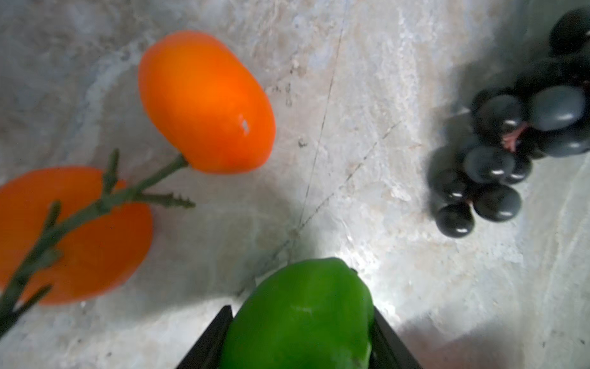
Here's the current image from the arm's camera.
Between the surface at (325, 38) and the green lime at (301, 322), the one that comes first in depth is the green lime at (301, 322).
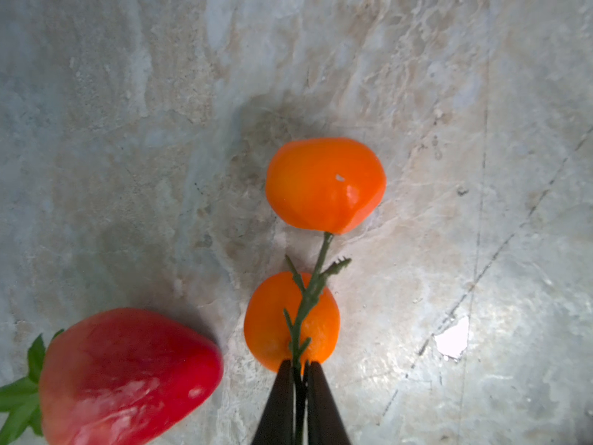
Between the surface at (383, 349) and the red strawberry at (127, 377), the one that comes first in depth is the red strawberry at (127, 377).
